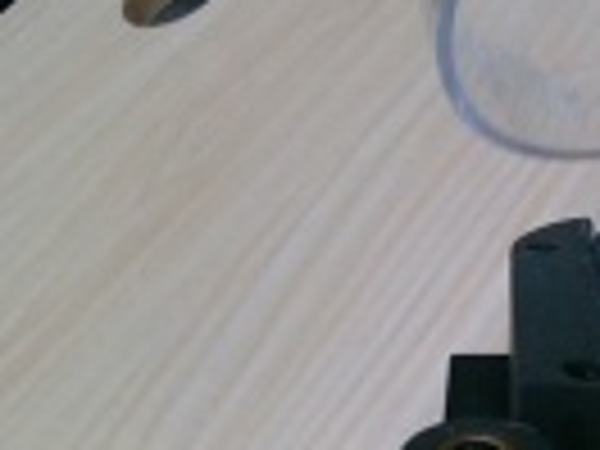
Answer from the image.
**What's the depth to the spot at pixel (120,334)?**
~13.0 in.

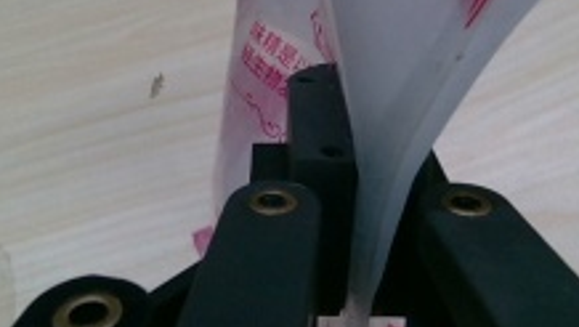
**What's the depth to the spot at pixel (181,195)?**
~10.2 in.

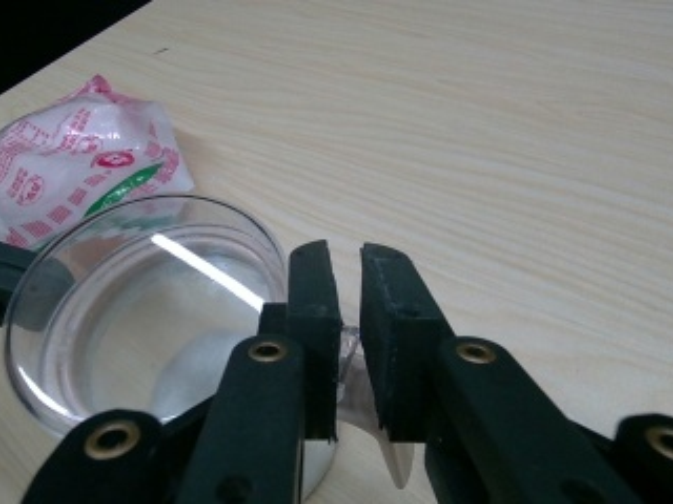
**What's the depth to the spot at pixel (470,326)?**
~8.7 in.

